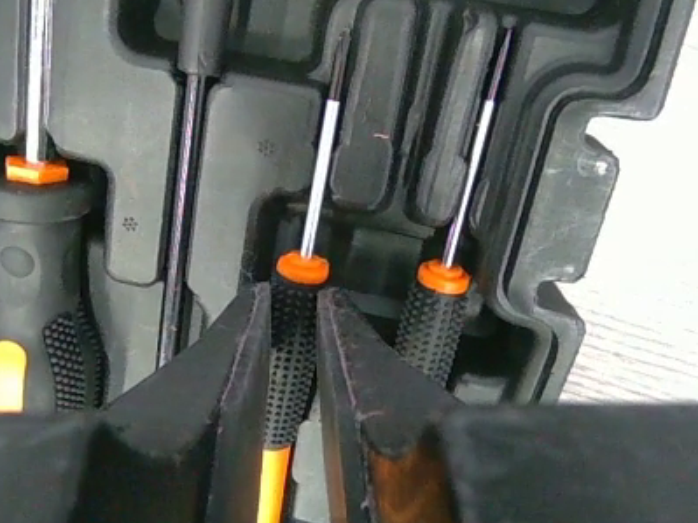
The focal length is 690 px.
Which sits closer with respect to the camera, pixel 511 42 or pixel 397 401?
pixel 397 401

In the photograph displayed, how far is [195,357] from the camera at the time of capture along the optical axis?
3.91 inches

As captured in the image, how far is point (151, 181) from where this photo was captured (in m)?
0.145

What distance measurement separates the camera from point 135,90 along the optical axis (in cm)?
13.8

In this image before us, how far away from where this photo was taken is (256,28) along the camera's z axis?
0.459 feet

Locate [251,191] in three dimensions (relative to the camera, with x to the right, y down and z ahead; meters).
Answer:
(-0.021, -0.015, 0.144)

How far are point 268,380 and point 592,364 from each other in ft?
0.284

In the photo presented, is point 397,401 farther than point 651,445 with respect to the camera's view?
Yes

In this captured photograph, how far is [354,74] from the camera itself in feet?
0.439

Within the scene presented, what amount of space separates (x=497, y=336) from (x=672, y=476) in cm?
12.6

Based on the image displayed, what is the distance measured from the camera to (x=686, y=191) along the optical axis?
0.528 ft

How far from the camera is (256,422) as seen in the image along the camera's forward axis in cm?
10.9

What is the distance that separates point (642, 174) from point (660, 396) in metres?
0.059

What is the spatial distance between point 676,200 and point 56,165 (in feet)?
0.463

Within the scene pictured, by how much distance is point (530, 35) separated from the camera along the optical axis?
128 millimetres

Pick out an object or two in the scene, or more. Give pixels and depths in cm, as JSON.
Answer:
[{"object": "small screwdriver", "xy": [300, 312], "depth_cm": 14.7}]

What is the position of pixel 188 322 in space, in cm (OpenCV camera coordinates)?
(-3.9, 1.5, 16.3)

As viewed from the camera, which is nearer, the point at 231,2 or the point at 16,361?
the point at 231,2
